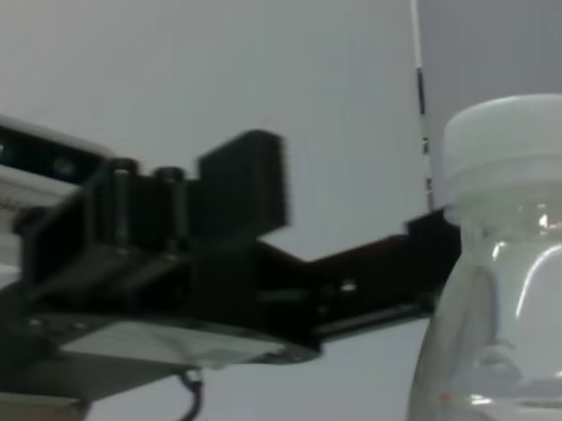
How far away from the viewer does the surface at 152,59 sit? 78.8 centimetres
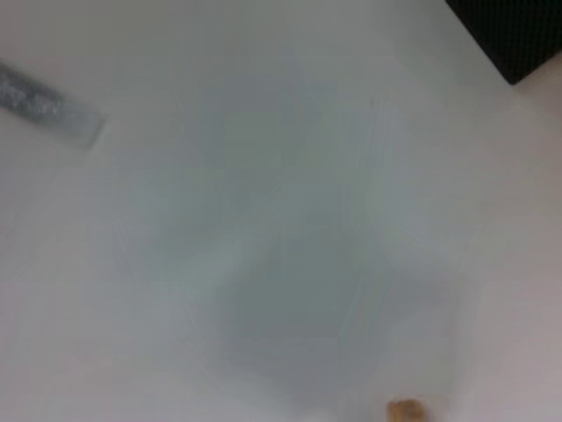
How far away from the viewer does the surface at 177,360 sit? 19.6 centimetres
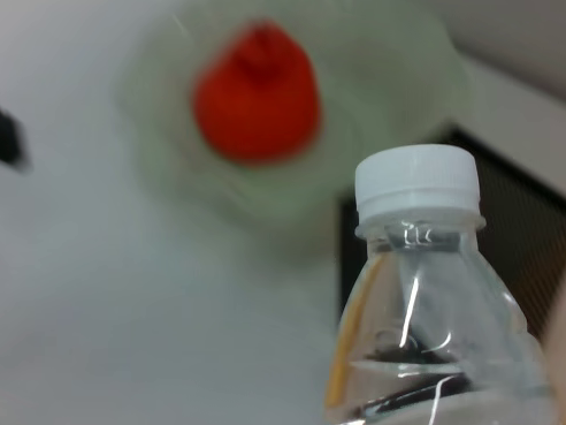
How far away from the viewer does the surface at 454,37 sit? 52.8 centimetres
